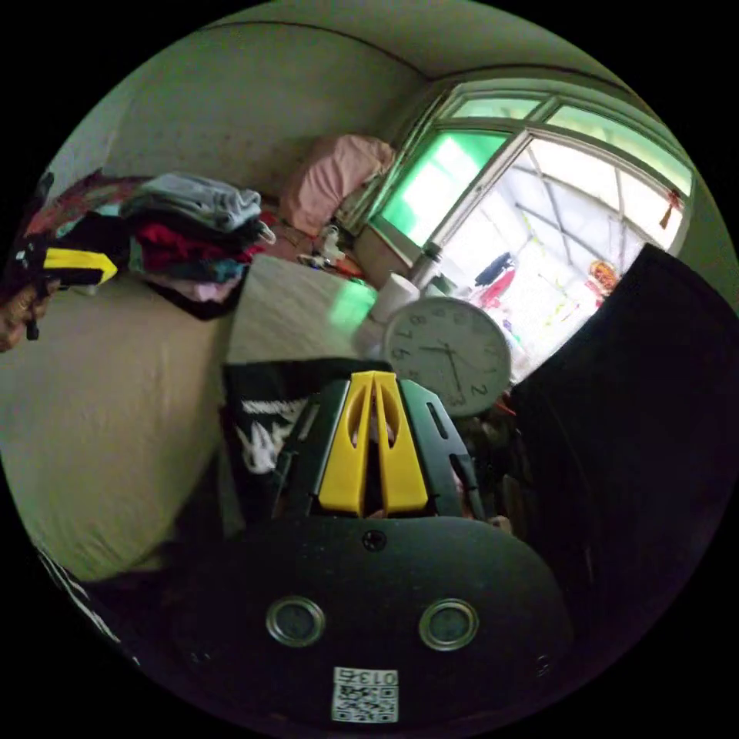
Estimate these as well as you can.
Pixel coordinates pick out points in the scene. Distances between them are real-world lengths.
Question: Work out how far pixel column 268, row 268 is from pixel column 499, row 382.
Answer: 74.9 centimeters.

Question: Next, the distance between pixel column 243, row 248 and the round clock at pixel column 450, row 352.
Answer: 61.7 centimeters.

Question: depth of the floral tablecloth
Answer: I can't spot any floral tablecloth.

